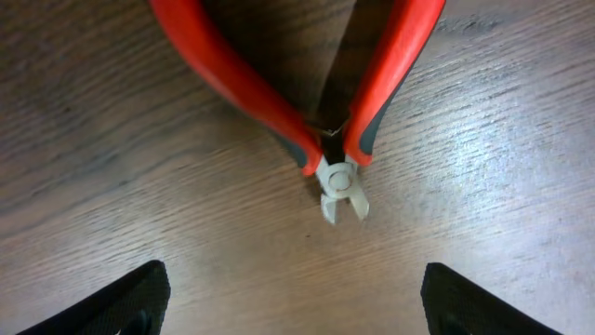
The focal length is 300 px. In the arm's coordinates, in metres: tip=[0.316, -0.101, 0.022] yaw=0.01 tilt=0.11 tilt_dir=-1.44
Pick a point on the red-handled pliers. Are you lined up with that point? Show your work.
Red-handled pliers: pixel (205, 50)
Going straight down, the gripper lands at: (293, 213)
Gap right in the image ≈ -0.022 m
Gap up in the image ≈ 0.064 m
Image right, in the arm's axes = (cos(yaw), sin(yaw)) = (cos(0.01), sin(0.01)) = (1.000, 0.010)
Image up, in the arm's axes = (-sin(yaw), cos(yaw)) = (-0.010, 1.000)
Move = gap right * image right + gap up * image up = -0.022 * (1.000, 0.010) + 0.064 * (-0.010, 1.000) = (-0.023, 0.064) m
Target = tip + move = (0.316, -0.101) + (-0.023, 0.064) = (0.293, -0.037) m
Distance to move = sqrt((-0.023)^2 + 0.064^2) = 0.068 m
Lined up (within 0.02 m)? 0.068 >= 0.02, so no
